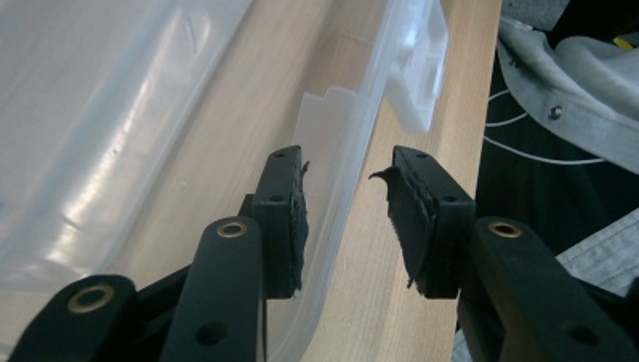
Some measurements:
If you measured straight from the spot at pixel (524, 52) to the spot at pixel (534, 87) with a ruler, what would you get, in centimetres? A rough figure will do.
4 centimetres
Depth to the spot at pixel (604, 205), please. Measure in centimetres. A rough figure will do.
22 centimetres
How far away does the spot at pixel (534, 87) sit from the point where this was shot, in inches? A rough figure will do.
11 inches
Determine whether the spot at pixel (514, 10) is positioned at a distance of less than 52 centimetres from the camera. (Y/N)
N
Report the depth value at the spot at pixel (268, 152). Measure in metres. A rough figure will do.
0.21 metres
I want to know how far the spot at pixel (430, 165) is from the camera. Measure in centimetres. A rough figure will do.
10 centimetres
